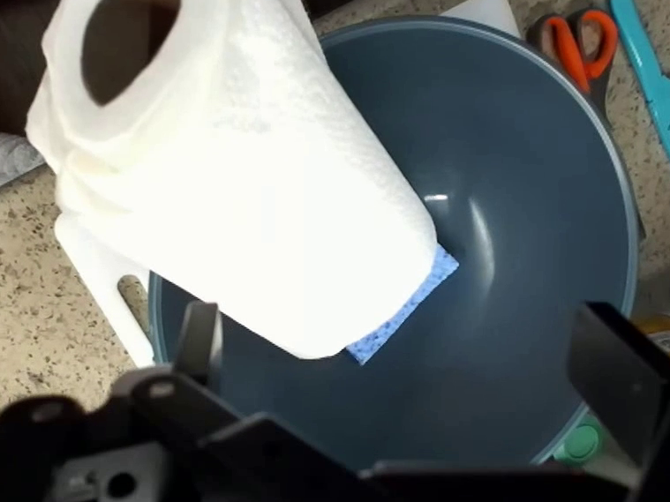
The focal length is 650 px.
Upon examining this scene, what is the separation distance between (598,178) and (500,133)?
2.59 inches

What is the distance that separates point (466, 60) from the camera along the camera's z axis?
1.223 feet

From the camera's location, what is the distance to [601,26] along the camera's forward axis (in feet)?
1.707

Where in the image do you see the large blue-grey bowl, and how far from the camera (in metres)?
(531, 168), 0.437 metres

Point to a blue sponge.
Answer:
[402,308]

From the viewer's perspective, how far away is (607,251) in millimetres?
424

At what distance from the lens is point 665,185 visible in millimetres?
579

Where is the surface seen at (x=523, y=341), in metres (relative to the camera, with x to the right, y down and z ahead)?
(0.131, 0.064, 0.464)

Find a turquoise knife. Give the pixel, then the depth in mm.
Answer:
[663,104], 554 mm

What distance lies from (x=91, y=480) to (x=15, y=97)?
3.932ft

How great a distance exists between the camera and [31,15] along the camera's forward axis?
3.660 feet

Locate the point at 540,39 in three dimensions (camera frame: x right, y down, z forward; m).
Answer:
(0.153, -0.159, 0.504)

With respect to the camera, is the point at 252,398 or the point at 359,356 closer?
the point at 252,398

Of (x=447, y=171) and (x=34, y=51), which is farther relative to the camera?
(x=34, y=51)

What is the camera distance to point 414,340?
49.2cm

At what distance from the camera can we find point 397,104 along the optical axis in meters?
0.419

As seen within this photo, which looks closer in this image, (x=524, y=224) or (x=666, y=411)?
(x=666, y=411)

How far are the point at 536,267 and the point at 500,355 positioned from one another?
0.067 m

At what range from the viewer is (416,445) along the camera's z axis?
17.39 inches

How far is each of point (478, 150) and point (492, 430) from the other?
0.189 meters
